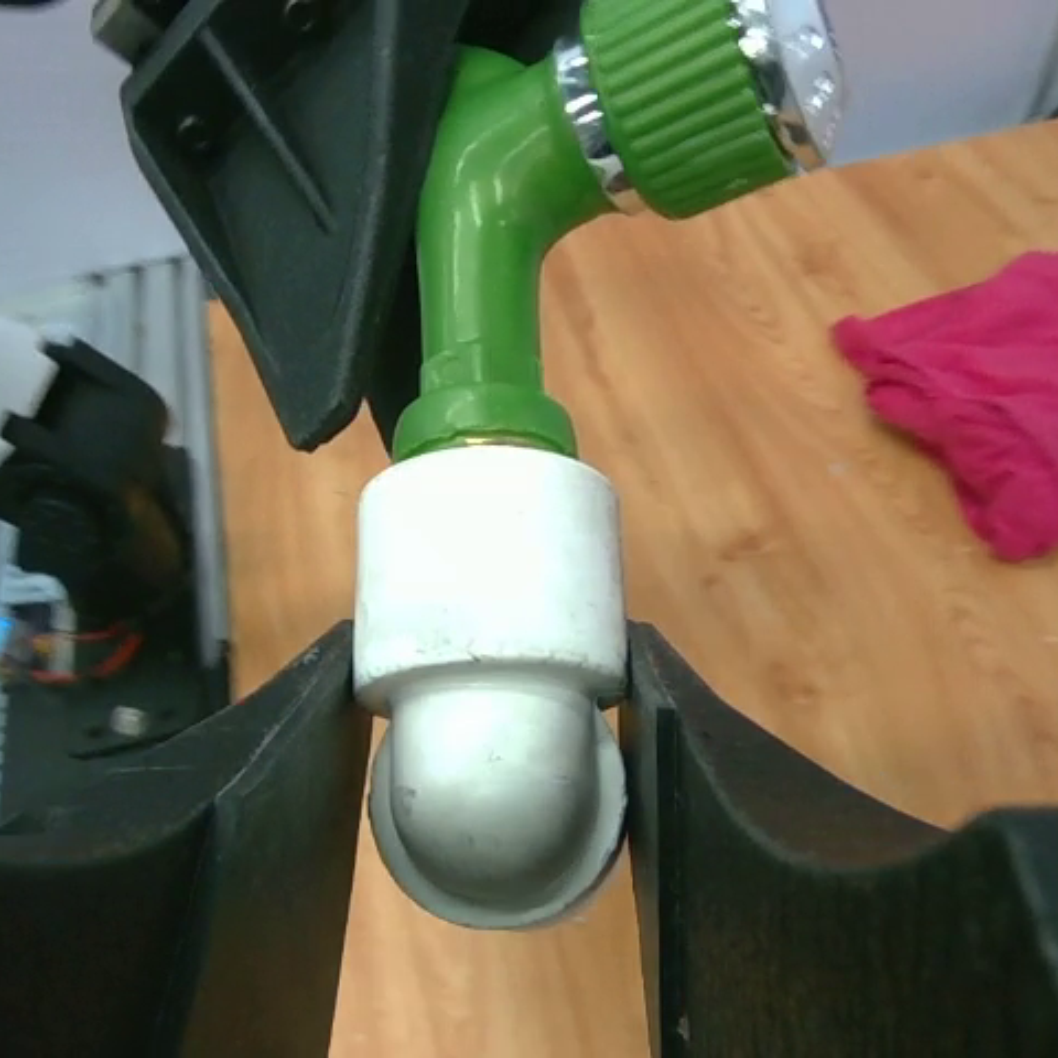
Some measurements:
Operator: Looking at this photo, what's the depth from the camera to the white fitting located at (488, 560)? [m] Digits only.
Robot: 0.120
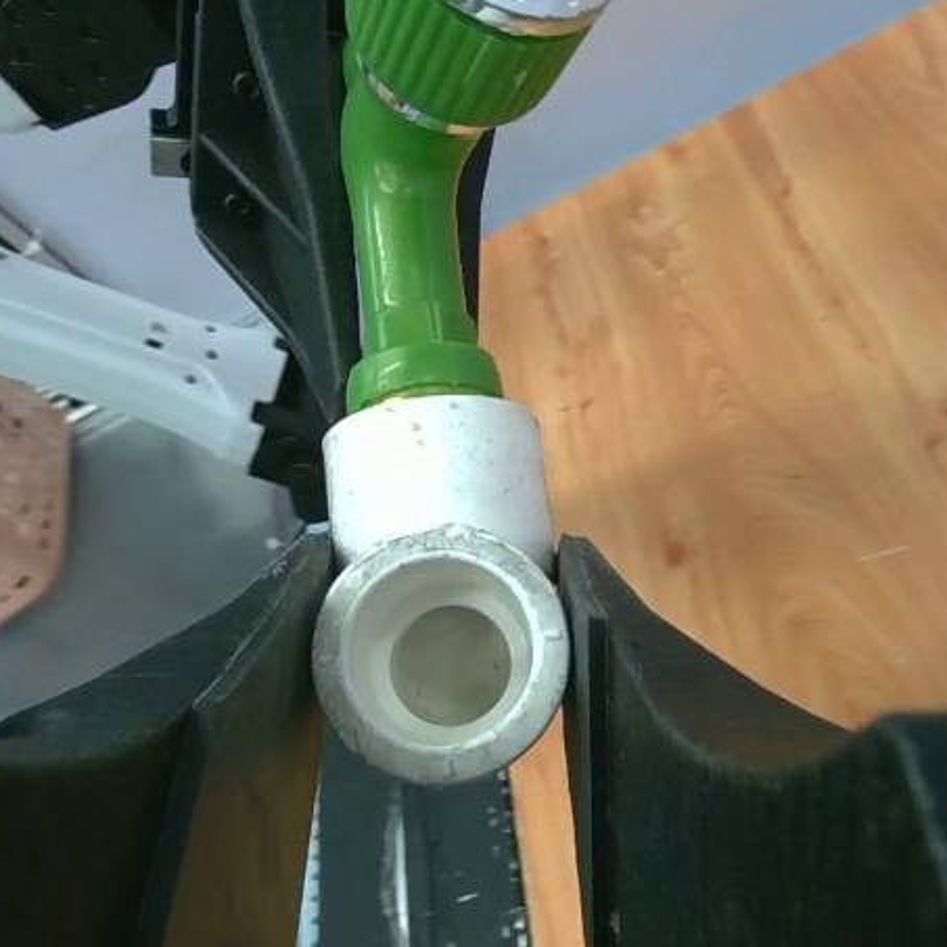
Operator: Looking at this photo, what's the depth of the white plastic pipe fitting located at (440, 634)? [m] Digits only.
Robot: 0.130
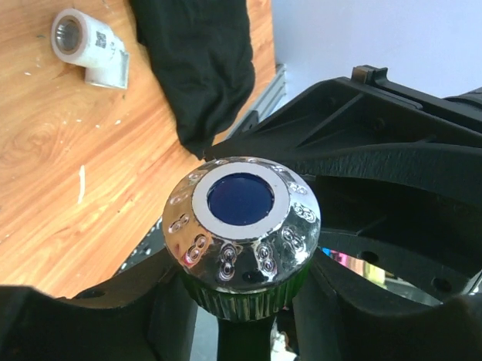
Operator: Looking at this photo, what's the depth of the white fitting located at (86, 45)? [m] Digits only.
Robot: 0.238
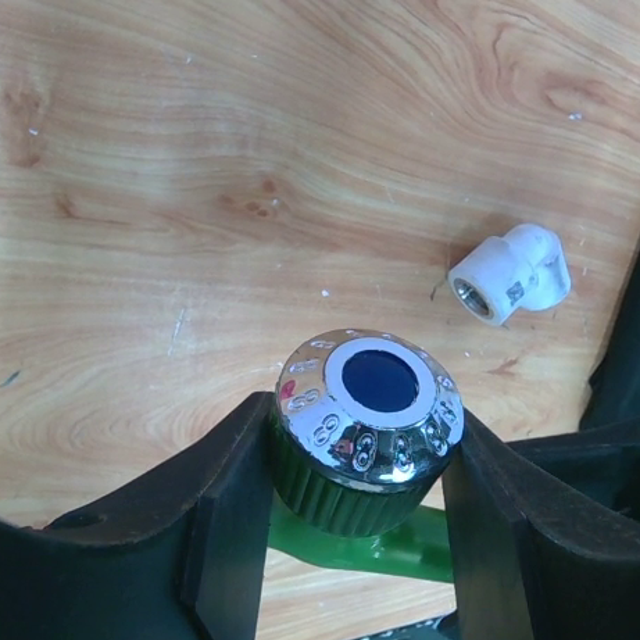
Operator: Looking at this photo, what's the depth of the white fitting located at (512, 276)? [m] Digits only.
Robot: 0.293
